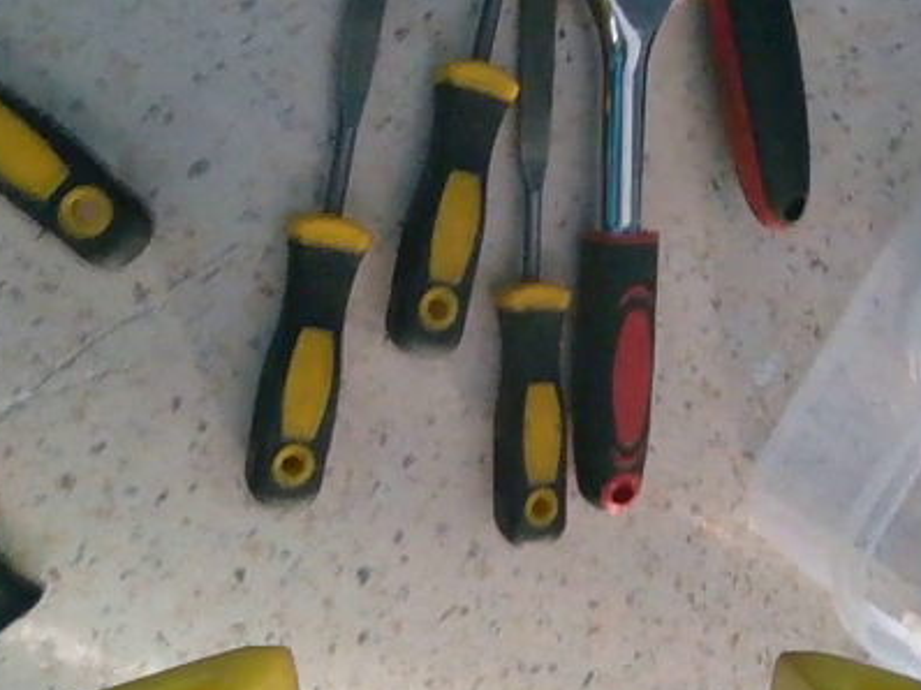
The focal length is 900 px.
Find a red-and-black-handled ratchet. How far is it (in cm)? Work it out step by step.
Position in the image: (755, 33)
Edges: (712, 25), (792, 13)
Apparent size = √((792 − 712)² + (25 − 13)²) = 81 px
Actual size ≈ 1.8 cm
Depth = focal length × actual size ÷ apparent size = 900 × 1.8 ÷ 81 = 20.0 cm
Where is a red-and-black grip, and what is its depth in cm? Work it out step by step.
Position in the image: (609, 346)
Edges: (607, 510), (618, 235)
Apparent size = √((618 − 607)² + (510 − 235)²) = 275 px
Actual size ≈ 6.4 cm
Depth = focal length × actual size ÷ apparent size = 900 × 6.4 ÷ 275 = 20.9 cm
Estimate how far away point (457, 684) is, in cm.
22.6
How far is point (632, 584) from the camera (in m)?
0.240
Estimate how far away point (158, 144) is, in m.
0.171
